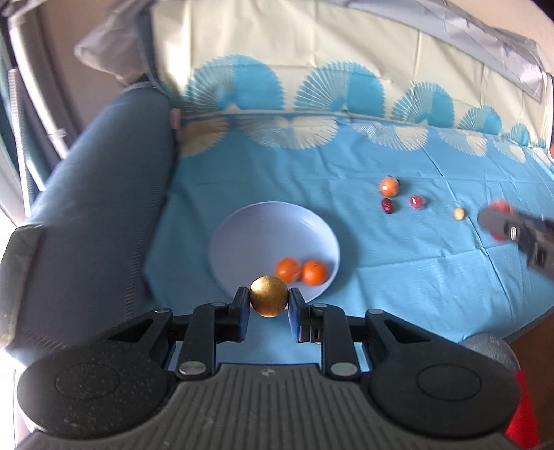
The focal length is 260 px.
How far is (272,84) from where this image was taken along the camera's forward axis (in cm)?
58.4

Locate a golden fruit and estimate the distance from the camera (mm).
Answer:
(268,300), 132 mm

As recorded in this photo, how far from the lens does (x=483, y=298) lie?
0.336m

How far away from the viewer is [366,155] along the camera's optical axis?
577 mm

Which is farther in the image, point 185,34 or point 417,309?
point 185,34

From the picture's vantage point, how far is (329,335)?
0.079 m

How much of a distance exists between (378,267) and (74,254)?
1.447 feet

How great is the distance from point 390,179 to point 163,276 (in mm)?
461

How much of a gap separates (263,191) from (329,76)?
14.79 inches

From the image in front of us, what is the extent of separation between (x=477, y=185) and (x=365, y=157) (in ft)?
1.113

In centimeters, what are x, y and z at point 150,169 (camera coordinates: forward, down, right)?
(45.1, -11.8, -23.0)

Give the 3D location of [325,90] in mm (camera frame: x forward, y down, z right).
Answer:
(600, -373, 148)

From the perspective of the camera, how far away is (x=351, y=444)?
0.035 metres

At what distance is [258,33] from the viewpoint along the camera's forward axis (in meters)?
0.492

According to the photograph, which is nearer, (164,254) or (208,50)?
(164,254)

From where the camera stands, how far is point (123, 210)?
0.348 metres

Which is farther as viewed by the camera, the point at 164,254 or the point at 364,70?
the point at 364,70

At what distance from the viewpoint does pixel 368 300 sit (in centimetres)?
35.8
